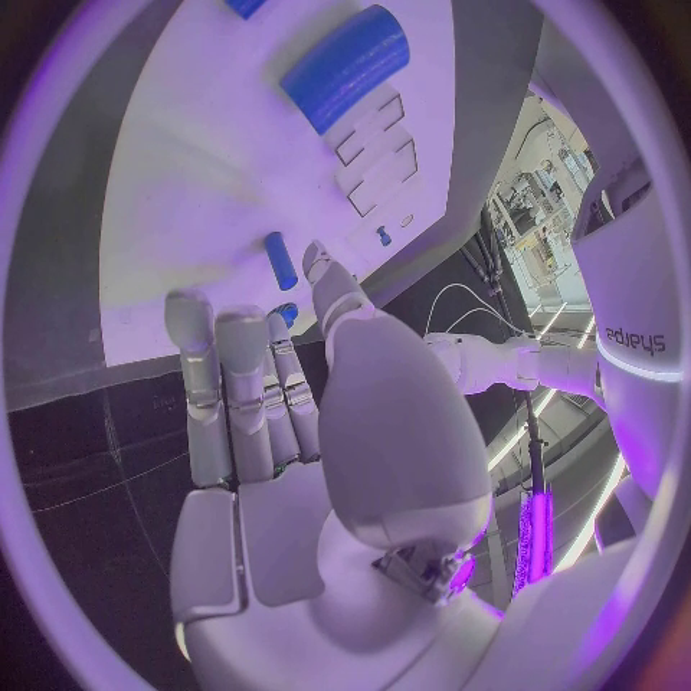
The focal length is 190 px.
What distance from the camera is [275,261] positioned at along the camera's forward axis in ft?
0.471

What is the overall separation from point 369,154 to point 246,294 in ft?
0.561

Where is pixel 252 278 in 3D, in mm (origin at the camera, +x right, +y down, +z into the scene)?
(-92, -57, 192)

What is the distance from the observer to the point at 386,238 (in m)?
0.228

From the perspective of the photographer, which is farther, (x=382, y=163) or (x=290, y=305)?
(x=290, y=305)

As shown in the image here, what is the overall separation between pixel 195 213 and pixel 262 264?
0.088 metres

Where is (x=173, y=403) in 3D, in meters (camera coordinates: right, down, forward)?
(-0.646, 0.185, 0.585)

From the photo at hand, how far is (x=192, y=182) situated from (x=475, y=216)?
1.945 feet

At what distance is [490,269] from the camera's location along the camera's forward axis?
1.996 ft

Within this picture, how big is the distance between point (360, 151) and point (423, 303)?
2.208 ft

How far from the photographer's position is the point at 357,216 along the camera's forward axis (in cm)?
19.9

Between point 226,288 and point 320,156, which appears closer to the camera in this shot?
point 320,156

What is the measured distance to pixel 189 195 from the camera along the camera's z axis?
0.275ft

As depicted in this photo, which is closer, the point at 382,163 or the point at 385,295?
the point at 382,163

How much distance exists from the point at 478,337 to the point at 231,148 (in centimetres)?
49.1

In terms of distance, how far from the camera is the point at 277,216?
0.144 meters

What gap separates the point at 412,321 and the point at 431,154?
0.615 m

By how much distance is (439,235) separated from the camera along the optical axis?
390mm

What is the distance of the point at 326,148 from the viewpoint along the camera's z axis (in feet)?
0.371

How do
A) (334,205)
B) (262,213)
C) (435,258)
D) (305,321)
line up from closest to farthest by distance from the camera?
(262,213) → (334,205) → (305,321) → (435,258)

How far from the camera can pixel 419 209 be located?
0.246 m

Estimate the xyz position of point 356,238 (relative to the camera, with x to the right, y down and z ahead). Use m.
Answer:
(0.023, -0.110, 0.235)

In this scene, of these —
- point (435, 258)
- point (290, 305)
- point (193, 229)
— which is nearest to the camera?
point (193, 229)
